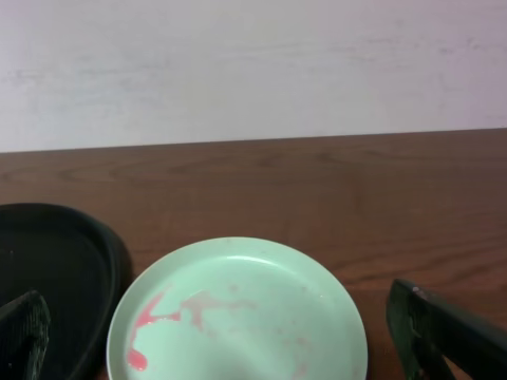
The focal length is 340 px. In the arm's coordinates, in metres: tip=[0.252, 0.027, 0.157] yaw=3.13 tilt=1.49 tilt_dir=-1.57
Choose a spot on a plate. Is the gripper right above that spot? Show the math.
Plate: pixel (226, 360)
Spot straight below the gripper: below the image
Gap right in the image: about -0.002 m
Gap up in the image: about 0.094 m
Image right, in the arm's axes = (cos(yaw), sin(yaw)) = (cos(3.13), sin(3.13)) = (-1.000, 0.012)
Image up, in the arm's axes = (-sin(yaw), cos(yaw)) = (-0.012, -1.000)
Move = gap right * image right + gap up * image up = -0.002 * (-1.000, 0.012) + 0.094 * (-0.012, -1.000) = (0.001, -0.094) m
New position = tip + move = (0.252, 0.027) + (0.001, -0.094) = (0.253, -0.067) m
Distance to move = sqrt(0.001^2 + (-0.094)^2) = 0.094 m
Lined up (within 0.02 m)? 0.094 >= 0.02, so no
